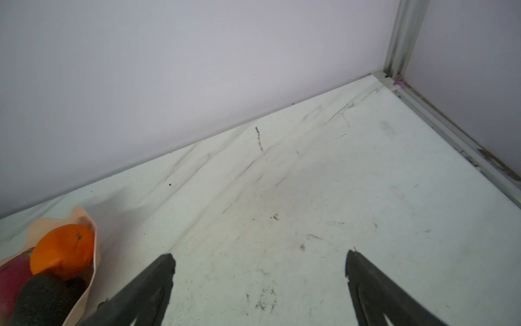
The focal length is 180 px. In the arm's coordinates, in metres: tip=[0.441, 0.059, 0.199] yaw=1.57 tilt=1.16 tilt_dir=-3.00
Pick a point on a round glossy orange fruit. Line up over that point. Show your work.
Round glossy orange fruit: at (62, 254)
Where the gripper would land: (299, 291)
Error right in the picture ≈ -0.332 m
Error up in the picture ≈ 0.048 m
Picture right, in the arm's axes = (cos(yaw), sin(yaw)) = (cos(1.57), sin(1.57)) = (0.001, 1.000)
Picture up, in the arm's axes = (-sin(yaw), cos(yaw)) = (-1.000, 0.001)
Move = error right * picture right + error up * picture up = -0.332 * (0.001, 1.000) + 0.048 * (-1.000, 0.001) = (-0.048, -0.332) m
New position = tip + move = (0.441, 0.059) + (-0.048, -0.332) = (0.393, -0.273) m
Distance to move = sqrt((-0.048)^2 + (-0.332)^2) = 0.335 m
Lined up before the move (within 0.02 m)? 0.335 >= 0.02, so no
